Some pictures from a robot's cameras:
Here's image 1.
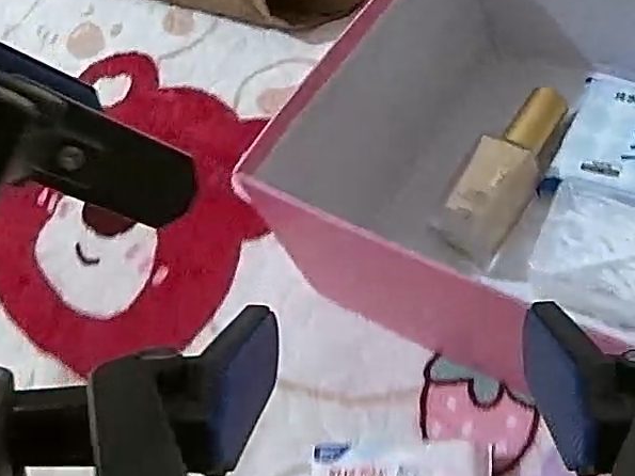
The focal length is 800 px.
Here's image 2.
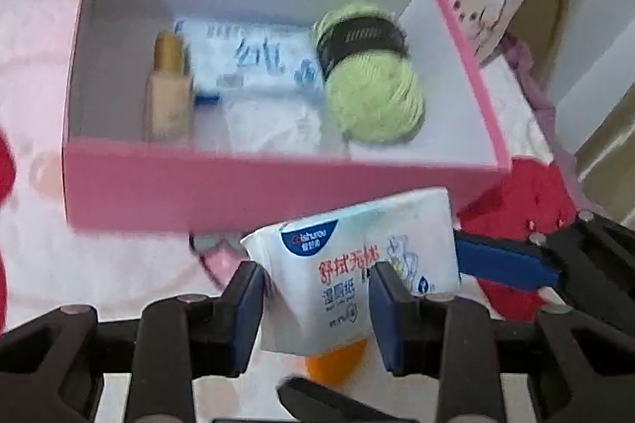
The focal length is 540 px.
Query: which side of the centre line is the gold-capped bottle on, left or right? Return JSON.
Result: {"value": "left"}
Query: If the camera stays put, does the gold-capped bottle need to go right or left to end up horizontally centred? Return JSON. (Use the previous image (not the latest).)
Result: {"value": "left"}
